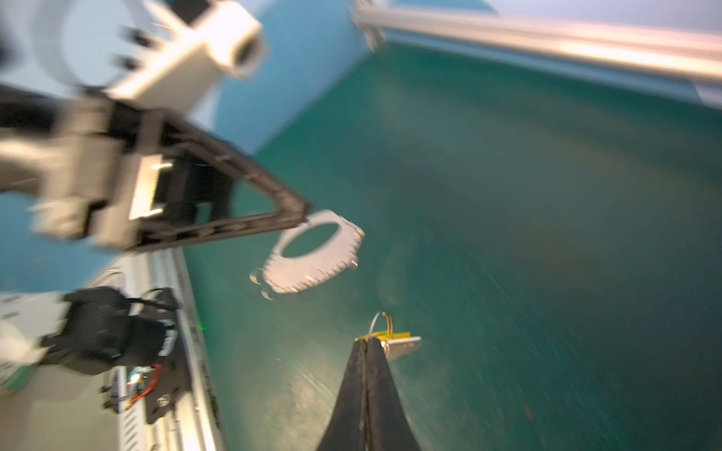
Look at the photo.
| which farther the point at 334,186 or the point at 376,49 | point at 376,49 |
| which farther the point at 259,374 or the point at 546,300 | point at 259,374 |
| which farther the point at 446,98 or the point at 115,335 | point at 446,98 |
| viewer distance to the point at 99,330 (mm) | 319 |
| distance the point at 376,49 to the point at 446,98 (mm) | 304 |
